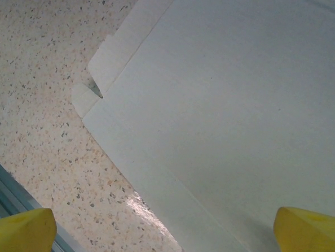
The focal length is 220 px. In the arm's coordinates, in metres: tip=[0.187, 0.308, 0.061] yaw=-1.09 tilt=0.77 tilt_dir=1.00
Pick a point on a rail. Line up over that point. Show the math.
Rail: at (2, 186)
Where the gripper would land: (199, 206)
Offset right in the image ≈ -0.221 m
Offset up in the image ≈ 0.011 m
Image right, in the arm's axes = (cos(yaw), sin(yaw)) = (cos(-1.09), sin(-1.09)) = (0.462, -0.887)
Image up, in the arm's axes = (-sin(yaw), cos(yaw)) = (0.887, 0.462)
Move = offset right * image right + offset up * image up = -0.221 * (0.462, -0.887) + 0.011 * (0.887, 0.462) = (-0.092, 0.201) m
New position = tip + move = (0.187, 0.308) + (-0.092, 0.201) = (0.095, 0.509) m
Distance to move = sqrt((-0.092)^2 + 0.201^2) = 0.221 m
Lined up before the move (within 0.02 m)? 0.221 >= 0.02, so no
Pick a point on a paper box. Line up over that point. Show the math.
Paper box: at (233, 113)
Where the gripper would land: (199, 206)
Offset right in the image ≈ 0.025 m
Offset up in the image ≈ 0.056 m
Image right, in the arm's axes = (cos(yaw), sin(yaw)) = (cos(-1.09), sin(-1.09)) = (0.462, -0.887)
Image up, in the arm's axes = (-sin(yaw), cos(yaw)) = (0.887, 0.462)
Move = offset right * image right + offset up * image up = 0.025 * (0.462, -0.887) + 0.056 * (0.887, 0.462) = (0.061, 0.004) m
New position = tip + move = (0.187, 0.308) + (0.061, 0.004) = (0.248, 0.312) m
Distance to move = sqrt(0.061^2 + 0.004^2) = 0.061 m
Lined up before the move (within 0.02 m)? 0.061 >= 0.02, so no
